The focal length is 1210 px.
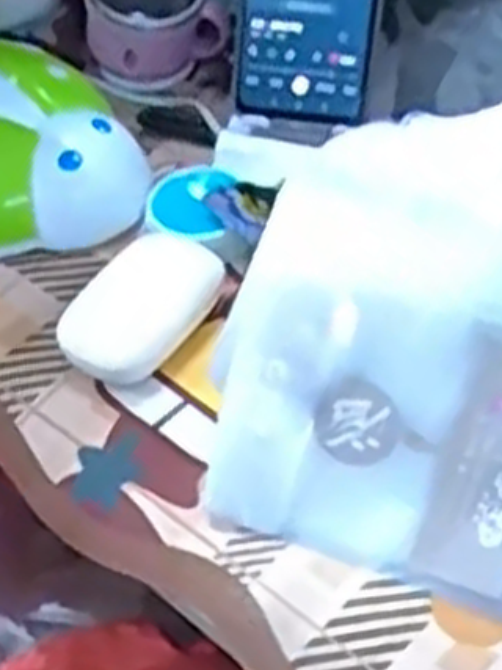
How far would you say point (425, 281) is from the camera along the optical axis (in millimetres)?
514

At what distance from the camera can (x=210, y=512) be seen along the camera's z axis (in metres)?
0.545

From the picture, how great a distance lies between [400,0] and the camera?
0.758m

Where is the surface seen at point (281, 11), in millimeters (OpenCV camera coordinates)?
(16, -173, 689)

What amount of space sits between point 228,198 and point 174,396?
12.2 cm

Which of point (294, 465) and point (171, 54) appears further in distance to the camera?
point (171, 54)

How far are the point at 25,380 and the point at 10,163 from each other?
0.135 meters

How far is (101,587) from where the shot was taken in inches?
28.95

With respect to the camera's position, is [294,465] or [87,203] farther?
[87,203]

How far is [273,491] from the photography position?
0.537m

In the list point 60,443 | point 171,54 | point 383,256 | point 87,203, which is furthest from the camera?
point 171,54

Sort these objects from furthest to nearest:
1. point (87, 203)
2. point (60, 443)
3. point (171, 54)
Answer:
point (171, 54) > point (87, 203) > point (60, 443)

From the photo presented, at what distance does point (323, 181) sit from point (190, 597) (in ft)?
0.617

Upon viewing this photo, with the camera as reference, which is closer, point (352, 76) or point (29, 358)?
point (29, 358)

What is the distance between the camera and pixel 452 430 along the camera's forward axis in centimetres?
51.7

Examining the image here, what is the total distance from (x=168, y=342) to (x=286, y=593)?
15.1 centimetres

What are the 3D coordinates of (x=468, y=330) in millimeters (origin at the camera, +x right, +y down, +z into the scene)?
(89, -1, 512)

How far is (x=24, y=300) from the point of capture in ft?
2.096

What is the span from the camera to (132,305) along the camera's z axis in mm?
611

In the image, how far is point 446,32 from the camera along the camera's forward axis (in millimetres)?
701

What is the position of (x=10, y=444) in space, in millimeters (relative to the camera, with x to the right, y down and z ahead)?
(-119, 54, 590)

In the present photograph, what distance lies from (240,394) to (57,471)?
4.05 inches

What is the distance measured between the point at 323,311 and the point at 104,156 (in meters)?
0.199
